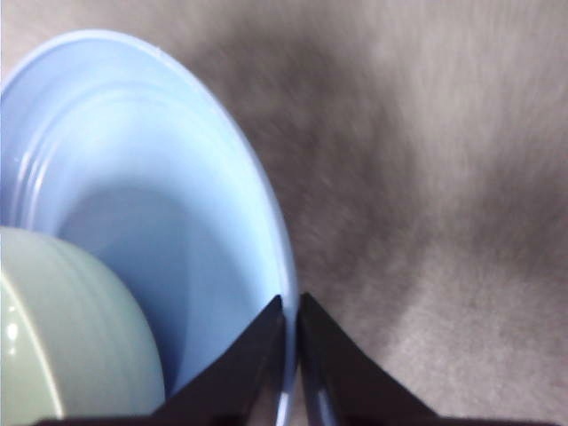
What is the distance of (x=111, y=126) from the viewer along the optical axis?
0.19 m

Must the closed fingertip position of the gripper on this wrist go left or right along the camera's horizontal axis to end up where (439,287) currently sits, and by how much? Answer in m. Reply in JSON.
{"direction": "right", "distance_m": 0.055}

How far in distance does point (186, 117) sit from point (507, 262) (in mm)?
130

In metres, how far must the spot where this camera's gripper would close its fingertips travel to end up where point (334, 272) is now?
0.05

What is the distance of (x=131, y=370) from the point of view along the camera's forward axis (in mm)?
144

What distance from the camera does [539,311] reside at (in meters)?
0.13

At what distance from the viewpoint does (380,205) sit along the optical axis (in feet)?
0.54

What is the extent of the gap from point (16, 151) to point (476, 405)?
0.23m

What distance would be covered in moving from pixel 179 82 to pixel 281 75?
0.06 meters

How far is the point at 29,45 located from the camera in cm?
32.7

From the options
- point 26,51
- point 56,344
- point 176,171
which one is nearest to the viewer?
point 56,344

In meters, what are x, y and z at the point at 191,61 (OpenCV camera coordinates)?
(-0.057, -0.086, 0.231)

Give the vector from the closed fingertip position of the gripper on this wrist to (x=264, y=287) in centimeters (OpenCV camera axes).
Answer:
(-1.0, -0.3, 1.6)

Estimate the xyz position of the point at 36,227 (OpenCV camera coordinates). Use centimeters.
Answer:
(-13.0, 0.8, 20.6)

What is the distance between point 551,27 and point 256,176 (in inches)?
4.64

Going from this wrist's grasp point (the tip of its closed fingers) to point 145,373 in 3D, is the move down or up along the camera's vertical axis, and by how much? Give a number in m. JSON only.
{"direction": "down", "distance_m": 0.031}

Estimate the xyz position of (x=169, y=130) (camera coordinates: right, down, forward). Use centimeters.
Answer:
(-5.1, -3.4, 16.7)

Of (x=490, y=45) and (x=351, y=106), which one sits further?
(x=351, y=106)

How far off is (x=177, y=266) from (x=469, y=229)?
119 mm

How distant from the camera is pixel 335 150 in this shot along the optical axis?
177 millimetres

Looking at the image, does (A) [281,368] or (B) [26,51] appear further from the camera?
(B) [26,51]

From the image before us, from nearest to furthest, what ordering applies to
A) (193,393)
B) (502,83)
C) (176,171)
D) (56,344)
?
(193,393)
(56,344)
(502,83)
(176,171)

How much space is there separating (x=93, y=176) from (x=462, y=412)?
18.8cm

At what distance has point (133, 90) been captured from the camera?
16.9 centimetres

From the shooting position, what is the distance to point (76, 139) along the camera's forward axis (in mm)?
197

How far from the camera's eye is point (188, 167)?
0.17 meters

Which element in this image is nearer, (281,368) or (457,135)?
(281,368)
